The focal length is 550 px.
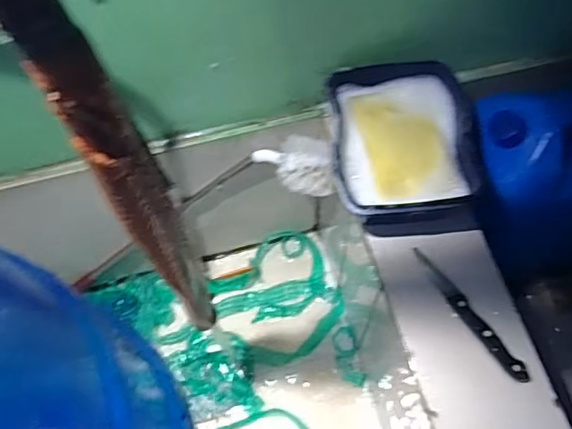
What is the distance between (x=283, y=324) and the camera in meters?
0.992

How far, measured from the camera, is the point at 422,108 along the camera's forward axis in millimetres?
677

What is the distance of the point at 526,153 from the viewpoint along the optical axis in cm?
64.8

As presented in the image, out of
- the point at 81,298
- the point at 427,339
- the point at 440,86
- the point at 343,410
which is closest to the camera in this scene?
the point at 81,298

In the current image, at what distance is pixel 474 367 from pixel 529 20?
2.258ft

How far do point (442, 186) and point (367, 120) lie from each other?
0.382 feet

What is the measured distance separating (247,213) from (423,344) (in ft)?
1.602

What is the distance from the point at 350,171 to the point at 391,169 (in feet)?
0.156

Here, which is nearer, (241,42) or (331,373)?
(241,42)

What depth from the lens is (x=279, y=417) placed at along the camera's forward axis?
35.86 inches

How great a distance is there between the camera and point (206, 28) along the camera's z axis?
0.640m

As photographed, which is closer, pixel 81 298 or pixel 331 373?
pixel 81 298

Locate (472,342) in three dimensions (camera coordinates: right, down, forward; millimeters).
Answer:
(204, 139, 594)

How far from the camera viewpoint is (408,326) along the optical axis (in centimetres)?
60.9

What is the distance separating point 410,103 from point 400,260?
19.9cm

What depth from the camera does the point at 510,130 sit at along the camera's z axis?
642 mm

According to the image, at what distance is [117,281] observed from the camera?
39.73 inches

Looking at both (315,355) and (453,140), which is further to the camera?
(315,355)

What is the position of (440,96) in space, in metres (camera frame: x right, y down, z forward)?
(0.193, -0.148, 0.671)

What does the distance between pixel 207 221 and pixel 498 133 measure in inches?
21.14

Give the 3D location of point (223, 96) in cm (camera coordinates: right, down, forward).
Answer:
(-7.6, -14.9, 69.0)

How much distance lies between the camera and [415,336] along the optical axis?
0.600 meters

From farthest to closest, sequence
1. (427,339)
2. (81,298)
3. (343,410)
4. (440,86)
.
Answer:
(343,410) > (440,86) > (427,339) > (81,298)
